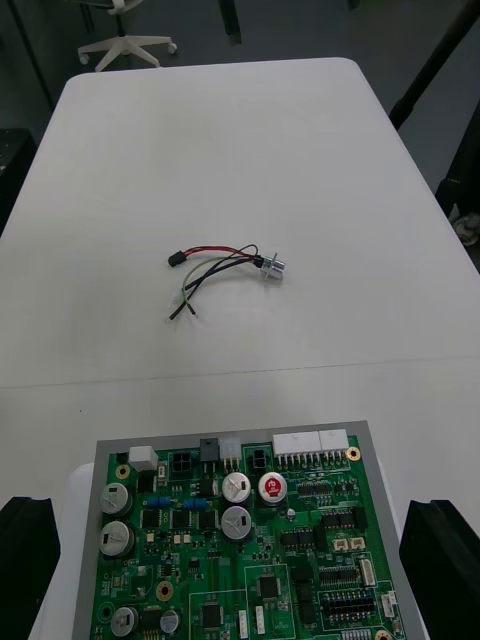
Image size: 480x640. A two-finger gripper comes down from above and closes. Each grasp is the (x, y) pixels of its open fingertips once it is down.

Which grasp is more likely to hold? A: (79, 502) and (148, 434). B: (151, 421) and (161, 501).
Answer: B

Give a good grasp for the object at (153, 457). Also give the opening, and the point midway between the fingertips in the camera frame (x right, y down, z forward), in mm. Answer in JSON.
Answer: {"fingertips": [[144, 438], [148, 486]], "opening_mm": 32, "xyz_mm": [-59, 94, 262]}

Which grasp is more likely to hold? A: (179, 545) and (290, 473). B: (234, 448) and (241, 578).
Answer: B

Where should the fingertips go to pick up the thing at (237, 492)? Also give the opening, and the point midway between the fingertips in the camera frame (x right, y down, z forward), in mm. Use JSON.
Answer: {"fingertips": [[233, 444], [240, 584]], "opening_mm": 81, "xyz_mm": [1, 117, 245]}

